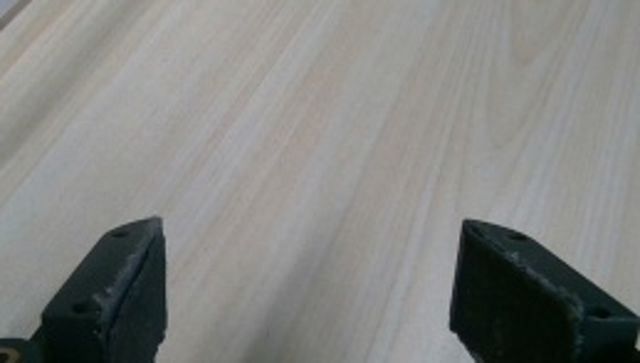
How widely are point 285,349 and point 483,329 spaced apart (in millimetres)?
60

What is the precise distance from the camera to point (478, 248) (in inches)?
3.80

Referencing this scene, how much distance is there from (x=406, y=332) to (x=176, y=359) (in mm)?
64

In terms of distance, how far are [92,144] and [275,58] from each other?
6.8 centimetres

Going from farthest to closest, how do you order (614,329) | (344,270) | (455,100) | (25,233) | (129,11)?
(455,100), (129,11), (344,270), (25,233), (614,329)

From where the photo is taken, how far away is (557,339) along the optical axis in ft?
0.248

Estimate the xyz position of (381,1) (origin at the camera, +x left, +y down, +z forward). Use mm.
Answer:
(-22, -67, 210)

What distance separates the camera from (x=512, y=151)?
0.632 ft

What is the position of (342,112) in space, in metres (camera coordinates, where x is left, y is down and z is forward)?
(-0.007, -0.022, 0.181)

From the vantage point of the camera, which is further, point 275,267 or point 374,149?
point 374,149

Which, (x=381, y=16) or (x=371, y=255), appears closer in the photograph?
(x=371, y=255)

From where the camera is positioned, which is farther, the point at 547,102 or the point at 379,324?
the point at 547,102

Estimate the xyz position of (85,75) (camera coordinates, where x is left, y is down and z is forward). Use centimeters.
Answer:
(7.2, -3.3, 16.0)

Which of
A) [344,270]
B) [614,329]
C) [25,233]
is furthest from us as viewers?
[344,270]

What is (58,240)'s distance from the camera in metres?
0.134

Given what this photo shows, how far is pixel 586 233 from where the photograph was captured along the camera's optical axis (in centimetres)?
18.4

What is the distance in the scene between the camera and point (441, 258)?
0.165 meters

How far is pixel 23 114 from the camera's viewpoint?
5.85 inches

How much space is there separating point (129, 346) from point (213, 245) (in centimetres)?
7.4

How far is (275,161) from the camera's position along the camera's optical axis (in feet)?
0.540

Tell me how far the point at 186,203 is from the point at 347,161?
53 mm

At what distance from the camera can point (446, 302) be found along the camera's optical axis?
0.518ft

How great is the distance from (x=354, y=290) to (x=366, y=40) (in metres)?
0.094
